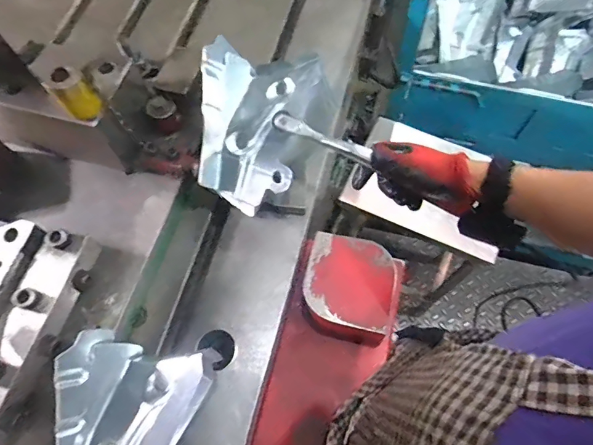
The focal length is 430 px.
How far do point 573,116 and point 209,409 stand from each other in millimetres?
931

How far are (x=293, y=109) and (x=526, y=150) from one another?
76.9 centimetres

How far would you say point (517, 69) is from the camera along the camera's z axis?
116.3 centimetres

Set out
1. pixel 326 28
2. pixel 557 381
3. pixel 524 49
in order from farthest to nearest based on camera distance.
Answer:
pixel 524 49
pixel 326 28
pixel 557 381

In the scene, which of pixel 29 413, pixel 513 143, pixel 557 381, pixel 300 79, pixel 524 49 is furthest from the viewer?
pixel 524 49

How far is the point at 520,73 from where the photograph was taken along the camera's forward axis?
1.154m

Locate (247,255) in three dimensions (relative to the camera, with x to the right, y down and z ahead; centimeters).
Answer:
(-6.8, 4.6, 60.7)

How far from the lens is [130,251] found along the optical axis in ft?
1.837

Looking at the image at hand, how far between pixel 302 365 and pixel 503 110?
29.34 inches

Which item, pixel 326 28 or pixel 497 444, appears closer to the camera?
pixel 497 444

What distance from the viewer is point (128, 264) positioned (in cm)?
55.4

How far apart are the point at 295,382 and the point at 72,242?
332mm

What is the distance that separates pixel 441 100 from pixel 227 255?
0.657 meters

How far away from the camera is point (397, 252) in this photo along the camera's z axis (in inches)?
53.66

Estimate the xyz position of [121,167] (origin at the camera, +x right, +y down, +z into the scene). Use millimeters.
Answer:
(-242, -77, 612)

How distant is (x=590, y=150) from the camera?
3.181 feet

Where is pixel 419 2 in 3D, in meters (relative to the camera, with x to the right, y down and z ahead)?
(0.233, -0.418, 0.809)

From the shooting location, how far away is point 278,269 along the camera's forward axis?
1.967 ft

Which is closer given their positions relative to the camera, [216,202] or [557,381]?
[557,381]

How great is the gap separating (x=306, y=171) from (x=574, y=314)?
0.421m

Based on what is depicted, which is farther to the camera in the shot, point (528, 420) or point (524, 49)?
point (524, 49)

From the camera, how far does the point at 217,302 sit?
0.579 m

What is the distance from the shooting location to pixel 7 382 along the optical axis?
46.5 centimetres
